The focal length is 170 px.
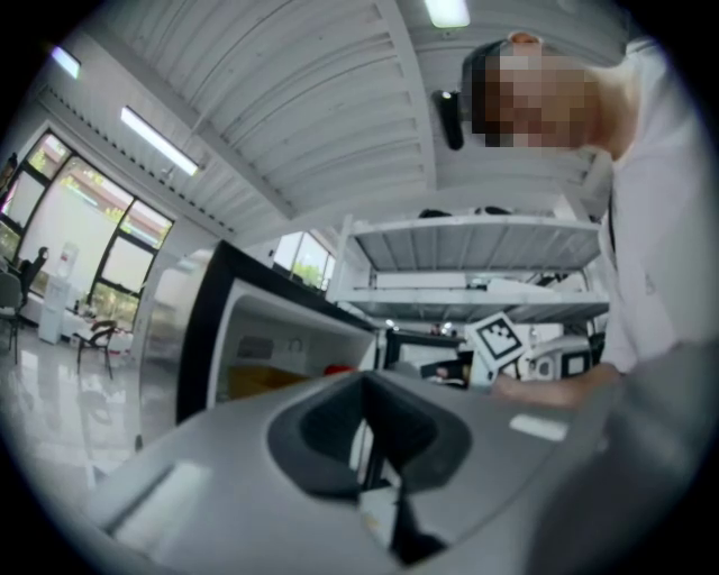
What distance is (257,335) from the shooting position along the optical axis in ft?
1.085

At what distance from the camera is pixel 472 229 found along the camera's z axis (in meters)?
0.811

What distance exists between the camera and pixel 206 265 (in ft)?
0.306

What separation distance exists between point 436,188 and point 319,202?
148.7cm

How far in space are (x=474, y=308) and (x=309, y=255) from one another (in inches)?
191.77

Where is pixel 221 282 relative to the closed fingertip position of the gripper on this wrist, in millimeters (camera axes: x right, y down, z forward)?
(-107, -57, -9)

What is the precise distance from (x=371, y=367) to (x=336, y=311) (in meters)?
0.233

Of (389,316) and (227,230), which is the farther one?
(227,230)

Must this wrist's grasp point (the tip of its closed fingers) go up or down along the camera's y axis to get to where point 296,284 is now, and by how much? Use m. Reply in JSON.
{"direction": "up", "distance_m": 0.056}

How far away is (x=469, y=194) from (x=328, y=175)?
5.031 ft

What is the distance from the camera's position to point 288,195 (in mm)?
2054

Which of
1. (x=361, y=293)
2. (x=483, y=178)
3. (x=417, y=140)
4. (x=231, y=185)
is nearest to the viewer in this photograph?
(x=361, y=293)

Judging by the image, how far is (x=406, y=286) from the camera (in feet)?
10.739

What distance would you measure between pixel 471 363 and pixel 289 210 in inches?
104.75

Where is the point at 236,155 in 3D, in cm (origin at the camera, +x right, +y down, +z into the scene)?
(-139.8, -148.4, 135.3)

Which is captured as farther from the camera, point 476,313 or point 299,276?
point 299,276

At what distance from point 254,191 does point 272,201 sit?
267 mm

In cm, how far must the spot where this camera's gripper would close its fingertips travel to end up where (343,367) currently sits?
28.5

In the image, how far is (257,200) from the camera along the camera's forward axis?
2.123 m

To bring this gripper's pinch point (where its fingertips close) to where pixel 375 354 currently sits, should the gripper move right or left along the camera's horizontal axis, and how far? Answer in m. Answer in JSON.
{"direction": "right", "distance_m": 0.029}

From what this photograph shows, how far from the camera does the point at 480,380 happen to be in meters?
0.155

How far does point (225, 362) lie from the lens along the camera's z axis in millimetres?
256

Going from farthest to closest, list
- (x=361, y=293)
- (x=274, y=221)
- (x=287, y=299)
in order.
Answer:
(x=274, y=221) → (x=361, y=293) → (x=287, y=299)

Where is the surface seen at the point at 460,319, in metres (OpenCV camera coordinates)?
(0.710, 0.231, 1.108)

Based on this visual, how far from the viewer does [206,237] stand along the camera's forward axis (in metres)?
2.476

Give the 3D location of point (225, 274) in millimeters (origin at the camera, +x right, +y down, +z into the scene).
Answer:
(-98, -9, 103)

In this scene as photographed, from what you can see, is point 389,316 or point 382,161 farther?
point 382,161
